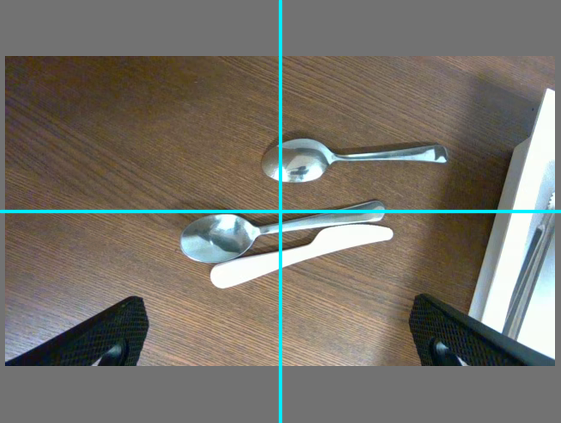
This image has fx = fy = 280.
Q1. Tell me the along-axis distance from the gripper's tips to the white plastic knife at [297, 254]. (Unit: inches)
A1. 5.7 inches.

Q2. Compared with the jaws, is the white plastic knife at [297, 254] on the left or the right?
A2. Right.

